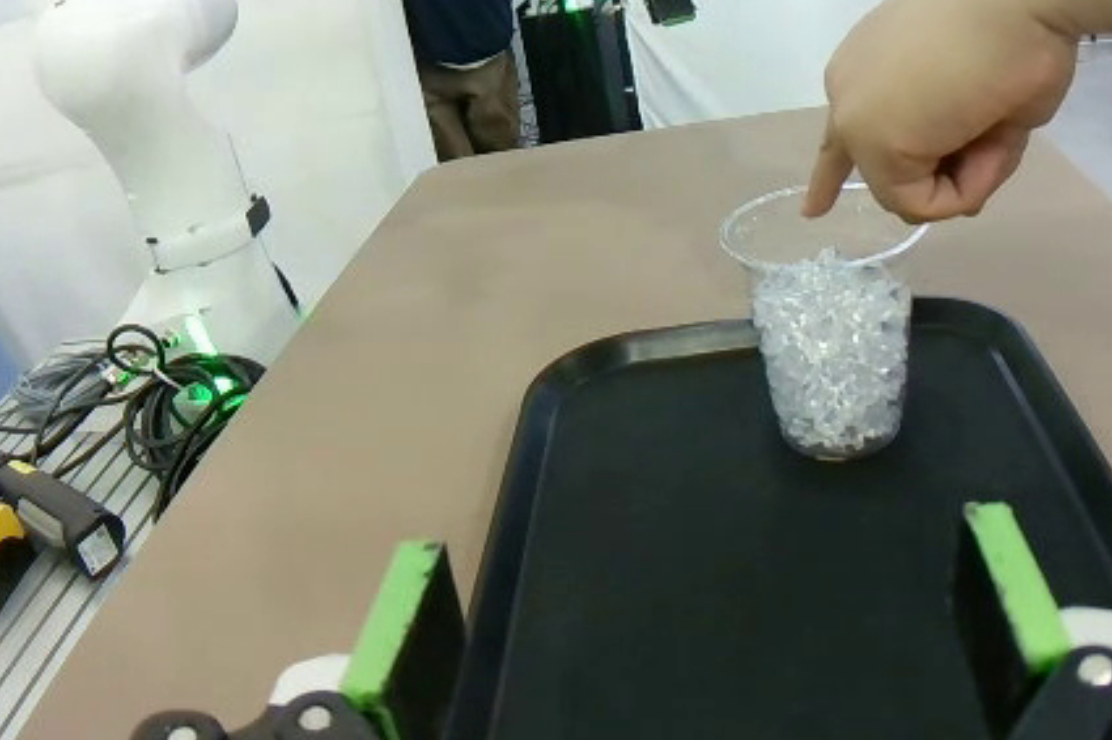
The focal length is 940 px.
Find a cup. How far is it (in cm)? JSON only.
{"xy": [830, 302], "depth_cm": 37.9}
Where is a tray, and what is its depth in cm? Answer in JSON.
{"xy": [715, 649], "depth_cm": 32.8}
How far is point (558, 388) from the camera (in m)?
0.510
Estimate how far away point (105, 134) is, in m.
0.692
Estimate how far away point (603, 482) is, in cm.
43.3
